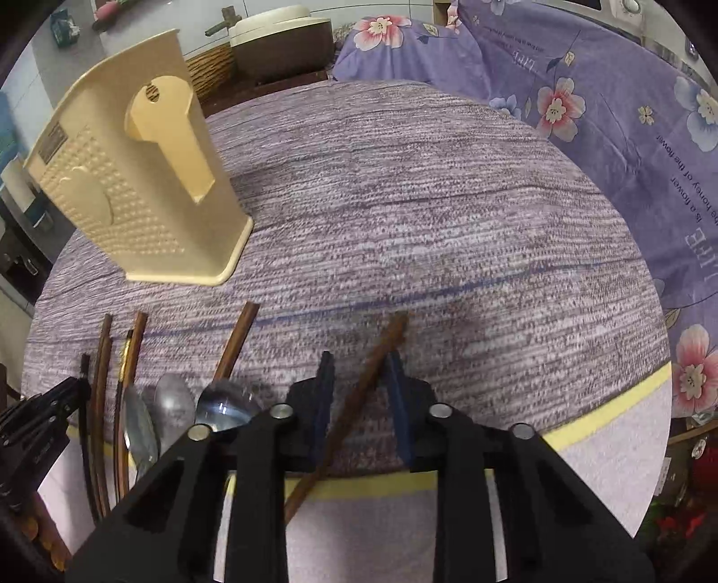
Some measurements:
the spot at pixel (289, 379) distance from viewpoint (centimeters): 13.1
the spot at pixel (442, 428)–the spot at pixel (289, 379) distance (centimeters): 8.5
the spot at pixel (387, 423) ↔ the spot at pixel (279, 369) distance (centimeters): 6.0
distant one of the spot at pixel (333, 482), the spot at pixel (202, 385): spot at pixel (202, 385)
the spot at pixel (466, 389) range from camera (centimeters): 11.6
the spot at pixel (387, 423) camera distance (centimeters): 11.4
distance from camera to the spot at pixel (442, 428) (centimeters): 7.0
